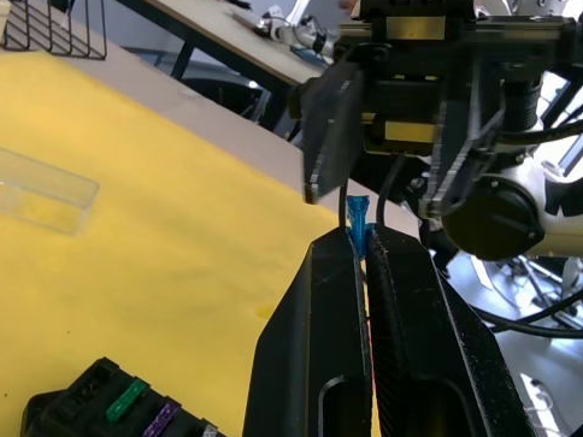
- What is the distance between the camera and the spot at (414, 253)? Measure in mm. Answer in JSON.
- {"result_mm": 82}
- What is the distance between the camera and the spot at (492, 98)? Measure in mm. Answer in JSON.
- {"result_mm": 149}
- What is the distance between the camera and the spot at (481, 254)? Measure in mm. Answer in JSON.
- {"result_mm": 338}
- What is the distance between the camera and the spot at (275, 375)? Measure in mm. Answer in JSON.
- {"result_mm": 62}
- What is the distance between the camera and the spot at (443, 317)? Measure in mm. Answer in JSON.
- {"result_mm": 68}
- What is the distance between the camera and the spot at (311, 185)? Measure in mm. Answer in JSON.
- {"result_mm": 120}
- What's the length of the vector from the spot at (481, 254) to the spot at (275, 375)? Measure in mm. Answer in JSON.
- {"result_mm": 309}
